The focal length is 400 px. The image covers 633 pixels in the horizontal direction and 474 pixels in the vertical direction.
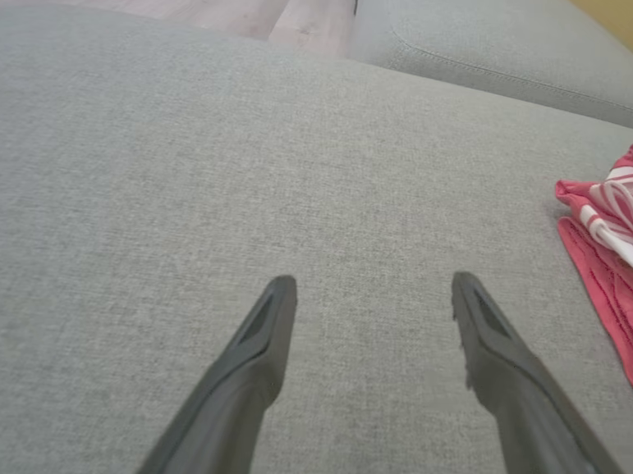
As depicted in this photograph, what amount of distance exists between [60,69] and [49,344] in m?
0.21

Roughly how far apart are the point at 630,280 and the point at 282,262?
0.554 feet

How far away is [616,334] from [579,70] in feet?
1.88

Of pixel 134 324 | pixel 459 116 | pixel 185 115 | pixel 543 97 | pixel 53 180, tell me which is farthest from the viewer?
pixel 543 97

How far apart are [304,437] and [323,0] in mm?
1918

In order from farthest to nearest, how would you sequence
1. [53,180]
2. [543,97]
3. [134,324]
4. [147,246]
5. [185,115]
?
[543,97]
[185,115]
[53,180]
[147,246]
[134,324]

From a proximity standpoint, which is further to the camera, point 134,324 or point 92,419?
point 134,324

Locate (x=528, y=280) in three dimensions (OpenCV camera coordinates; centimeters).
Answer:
(10.6, 2.2, 18.8)

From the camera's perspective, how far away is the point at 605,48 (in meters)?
0.67

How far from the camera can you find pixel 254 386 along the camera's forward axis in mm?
76

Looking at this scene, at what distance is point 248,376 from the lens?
0.08 metres

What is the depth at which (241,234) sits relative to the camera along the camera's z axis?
7.45 inches

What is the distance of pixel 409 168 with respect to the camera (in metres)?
0.24

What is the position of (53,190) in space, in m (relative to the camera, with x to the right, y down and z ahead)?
(-0.118, -0.021, 0.196)

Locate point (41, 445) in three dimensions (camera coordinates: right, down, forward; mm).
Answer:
(-83, 63, 127)

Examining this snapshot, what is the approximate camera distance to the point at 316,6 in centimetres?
164.7

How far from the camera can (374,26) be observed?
66.7 cm

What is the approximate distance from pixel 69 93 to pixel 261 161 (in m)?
0.13

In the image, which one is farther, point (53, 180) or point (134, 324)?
point (53, 180)

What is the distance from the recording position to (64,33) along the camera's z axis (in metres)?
0.32

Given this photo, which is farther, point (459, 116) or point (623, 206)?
point (459, 116)

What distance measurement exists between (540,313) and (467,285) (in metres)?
0.11

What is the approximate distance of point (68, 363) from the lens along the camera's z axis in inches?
5.66
